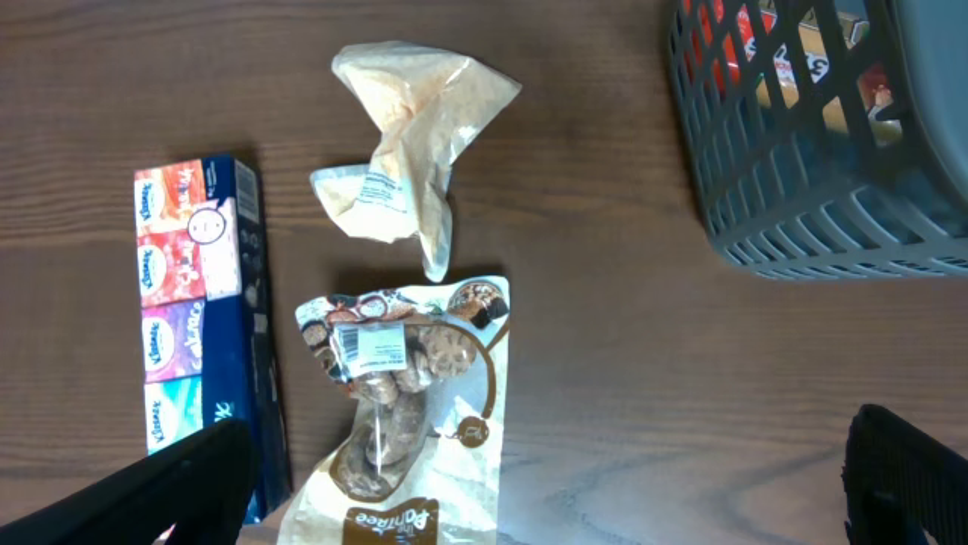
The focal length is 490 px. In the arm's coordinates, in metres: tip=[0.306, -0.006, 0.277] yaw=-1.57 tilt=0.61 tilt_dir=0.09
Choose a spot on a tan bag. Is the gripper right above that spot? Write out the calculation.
Tan bag: at (409, 152)
Spot straight below the gripper: (507, 374)
Gap right in the picture ≈ -0.070 m
Gap up in the picture ≈ 0.159 m
Picture right, in the arm's axes = (cos(yaw), sin(yaw)) = (cos(-1.57), sin(-1.57)) = (0.001, -1.000)
Picture up, in the arm's axes = (-sin(yaw), cos(yaw)) = (1.000, 0.001)
Move = gap right · picture right + gap up · picture up = -0.070 · (0.001, -1.000) + 0.159 · (1.000, 0.001) = (0.159, 0.070) m
Target = tip + move = (0.306, -0.006) + (0.159, 0.070) = (0.465, 0.064) m
Distance to move = √(0.159² + 0.070²) = 0.174 m
Lined up (within 0.02 m)? 0.174 ≥ 0.02, so no
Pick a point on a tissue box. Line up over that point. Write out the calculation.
Tissue box: at (204, 317)
Spot straight below the gripper: (507, 374)
Gap right in the picture ≈ -0.211 m
Gap up in the picture ≈ 0.039 m
Picture right, in the arm's axes = (cos(yaw), sin(yaw)) = (cos(-1.57), sin(-1.57)) = (0.001, -1.000)
Picture up, in the arm's axes = (-sin(yaw), cos(yaw)) = (1.000, 0.001)
Move = gap right · picture right + gap up · picture up = -0.211 · (0.001, -1.000) + 0.039 · (1.000, 0.001) = (0.039, 0.211) m
Target = tip + move = (0.306, -0.006) + (0.039, 0.211) = (0.345, 0.205) m
Distance to move = √(0.039² + 0.211²) = 0.215 m
Lined up to begin with (within 0.02 m)? 0.215 ≥ 0.02, so no
